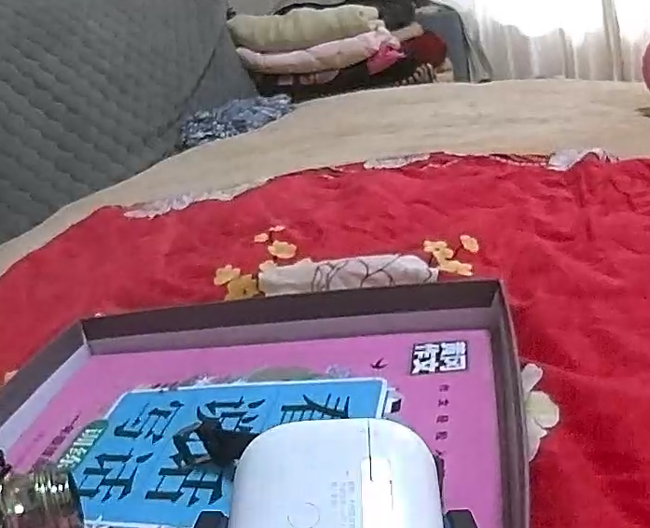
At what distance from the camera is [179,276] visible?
502mm

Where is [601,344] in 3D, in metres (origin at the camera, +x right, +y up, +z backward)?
(0.159, -0.041, -0.302)

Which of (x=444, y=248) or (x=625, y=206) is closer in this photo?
(x=444, y=248)

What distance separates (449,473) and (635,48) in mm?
2792

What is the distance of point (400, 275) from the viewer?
41.4cm

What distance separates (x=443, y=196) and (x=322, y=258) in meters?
0.172

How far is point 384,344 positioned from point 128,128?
3.888ft

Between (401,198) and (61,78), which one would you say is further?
(61,78)

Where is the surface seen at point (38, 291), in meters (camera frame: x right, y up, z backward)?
(-0.319, -0.019, -0.589)

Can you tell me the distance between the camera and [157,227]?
70.3 centimetres

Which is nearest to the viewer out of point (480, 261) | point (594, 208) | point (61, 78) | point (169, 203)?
point (480, 261)

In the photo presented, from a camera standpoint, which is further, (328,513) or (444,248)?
(444,248)

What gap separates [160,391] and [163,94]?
131.4cm

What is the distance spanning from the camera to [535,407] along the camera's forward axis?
0.836 ft

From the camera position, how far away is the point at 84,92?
121.2cm

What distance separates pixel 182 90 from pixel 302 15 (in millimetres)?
613

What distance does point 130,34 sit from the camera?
1.405 m

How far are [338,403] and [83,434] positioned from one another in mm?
155

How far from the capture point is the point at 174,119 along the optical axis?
1.514 m

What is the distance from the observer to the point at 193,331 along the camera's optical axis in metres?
0.381

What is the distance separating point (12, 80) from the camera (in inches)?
40.07

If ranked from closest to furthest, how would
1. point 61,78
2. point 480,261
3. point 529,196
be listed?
point 480,261
point 529,196
point 61,78

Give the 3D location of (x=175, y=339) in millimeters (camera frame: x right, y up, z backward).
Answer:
(-103, -49, -385)
